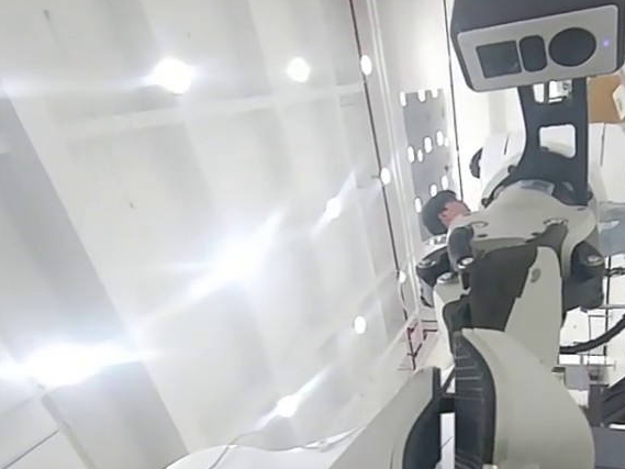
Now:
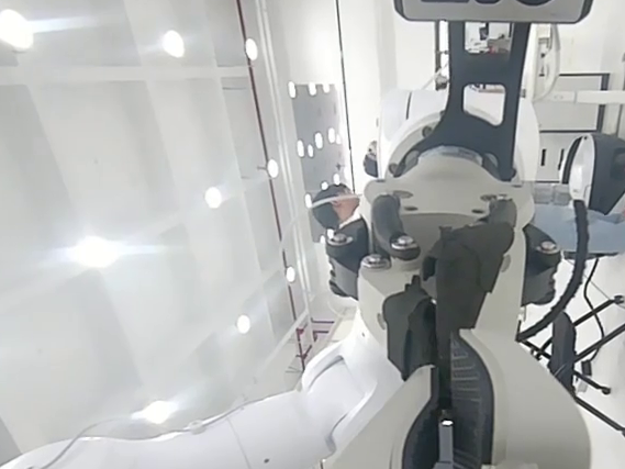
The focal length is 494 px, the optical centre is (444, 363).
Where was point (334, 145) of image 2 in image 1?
[442, 148]
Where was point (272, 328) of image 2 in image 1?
[386, 328]
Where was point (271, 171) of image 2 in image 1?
[384, 179]
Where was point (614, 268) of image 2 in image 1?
out of view
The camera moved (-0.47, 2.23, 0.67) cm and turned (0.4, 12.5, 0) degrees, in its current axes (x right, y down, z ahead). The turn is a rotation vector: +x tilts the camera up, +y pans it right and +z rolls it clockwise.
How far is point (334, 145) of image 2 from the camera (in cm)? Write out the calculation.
Same point in image 1: (442, 148)
Lens distortion: small
Corrected for the turn = (442, 148) rotated by (-0.4, -12.5, 0) degrees = (333, 147)
Disparity in y = 147 - 145 = 2 px, too small to triangulate
Depth ≈ 651.1 cm
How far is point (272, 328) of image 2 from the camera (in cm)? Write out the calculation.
Same point in image 1: (386, 328)
Lens distortion: small
Corrected for the turn = (386, 328) rotated by (-0.4, -12.5, 0) degrees = (272, 330)
Disparity in y = 330 - 328 = 2 px, too small to triangulate
Depth ≈ 656.8 cm
